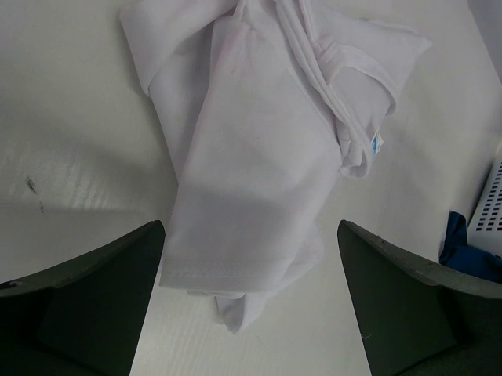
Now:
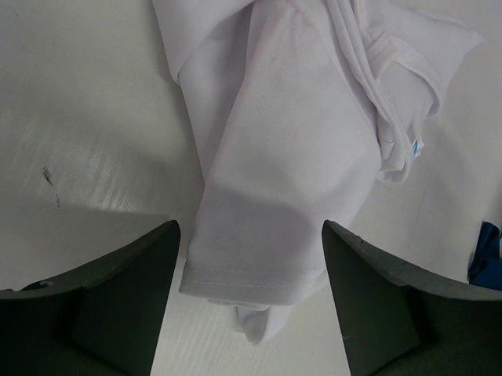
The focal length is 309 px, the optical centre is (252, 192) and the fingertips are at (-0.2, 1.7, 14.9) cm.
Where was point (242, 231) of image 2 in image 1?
[215, 226]
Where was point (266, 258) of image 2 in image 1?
[238, 250]
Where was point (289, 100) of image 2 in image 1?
[249, 107]
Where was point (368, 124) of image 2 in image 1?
[326, 125]
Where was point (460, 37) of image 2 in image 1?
[411, 43]
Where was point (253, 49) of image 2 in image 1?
[215, 63]
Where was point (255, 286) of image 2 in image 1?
[229, 276]
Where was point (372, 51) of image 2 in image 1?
[323, 60]
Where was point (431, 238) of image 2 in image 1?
[400, 228]
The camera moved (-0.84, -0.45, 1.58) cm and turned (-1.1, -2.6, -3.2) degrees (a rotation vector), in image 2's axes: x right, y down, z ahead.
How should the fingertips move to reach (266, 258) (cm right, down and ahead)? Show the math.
Same point in image 1: (238, 250)
Lens distortion: small
With the camera's turn undone = (238, 250) rotated by (1.1, 2.6, 3.2) degrees = (249, 243)
Parallax in x = 249 − 266 = -17 px
Pixels from centre = 249 − 252 = -3 px
Depth = (focal length × move right − pixels from centre × move ahead) / parallax = (309 × (-0.84) − (-3) × 1.58) / (-17) = (-259.56 − (-4.74)) / (-17) = -254.82 / (-17) = 15.0 cm
Right of the camera = (x − centre x) × depth / focal length = (266 − 252) × 15.0 / 309 = 0.7 cm
Down from the camera = (y − centre y) × depth / focal length = (258 − 192) × 15.0 / 309 = 3.2 cm
Offset = (right, down, depth) − fingertips = (0.7, 3.2, 15.0) − (-0.2, 1.7, 14.9) = (0.9, 1.5, 0.1) cm
Is that point where the fingertips would close? yes
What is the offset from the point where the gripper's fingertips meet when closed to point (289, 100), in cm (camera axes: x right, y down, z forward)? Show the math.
Same point in image 1: (249, 107)
Lens distortion: small
With the camera's turn undone = (249, 107) rotated by (1.1, 2.6, 3.2) degrees = (268, 101)
Parallax in x = 268 − 289 = -21 px
Pixels from centre = 268 − 252 = 16 px
Depth = (focal length × move right − pixels from centre × move ahead) / parallax = (309 × (-0.84) − 16 × 1.58) / (-21) = (-259.56 − 25.28) / (-21) = -284.84 / (-21) = 13.6 cm
Right of the camera = (x − centre x) × depth / focal length = (289 − 252) × 13.6 / 309 = 1.6 cm
Down from the camera = (y − centre y) × depth / focal length = (100 − 192) × 13.6 / 309 = -4.0 cm
Offset = (right, down, depth) − fingertips = (1.6, -4.0, 13.6) − (-0.2, 1.7, 14.9) = (1.8, -5.7, -1.3) cm
Is that point where the fingertips would close? no
